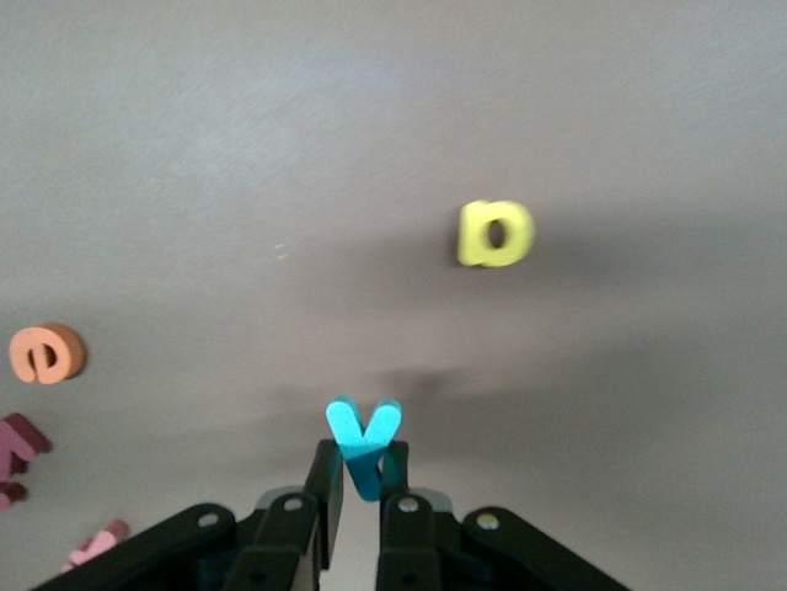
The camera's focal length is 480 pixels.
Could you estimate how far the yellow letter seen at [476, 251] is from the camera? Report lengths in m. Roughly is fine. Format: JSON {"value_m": 0.18}
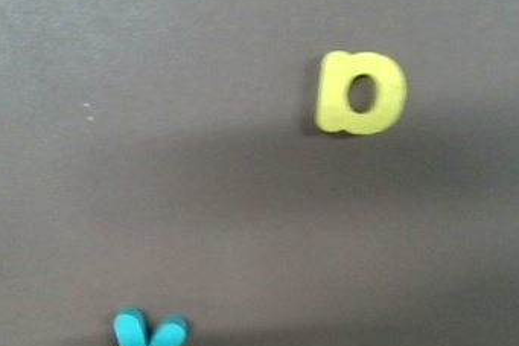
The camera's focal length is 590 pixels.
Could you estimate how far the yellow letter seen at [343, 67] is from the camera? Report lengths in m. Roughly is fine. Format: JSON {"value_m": 0.17}
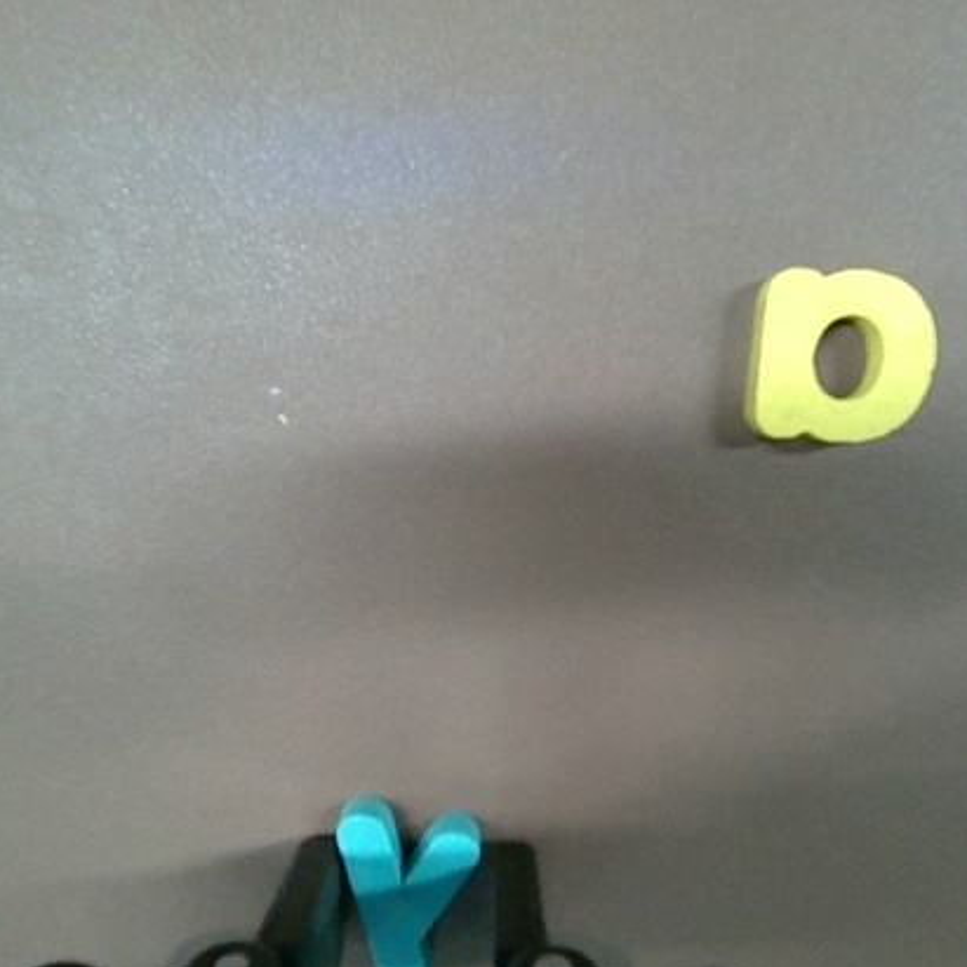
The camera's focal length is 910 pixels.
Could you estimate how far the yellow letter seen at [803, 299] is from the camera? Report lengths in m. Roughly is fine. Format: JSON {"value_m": 0.13}
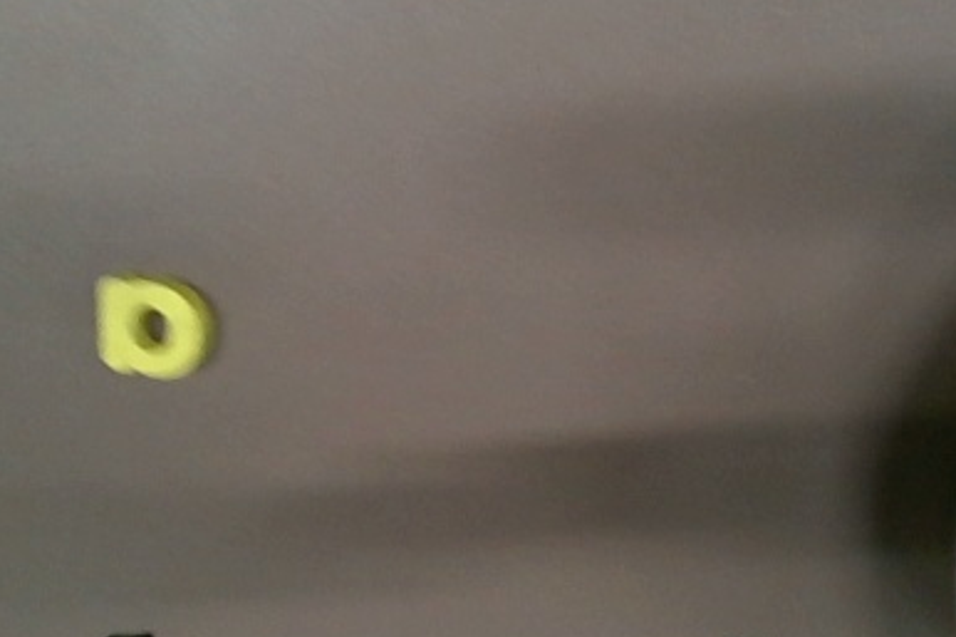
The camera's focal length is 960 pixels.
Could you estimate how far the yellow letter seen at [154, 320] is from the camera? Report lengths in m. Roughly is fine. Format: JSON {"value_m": 0.24}
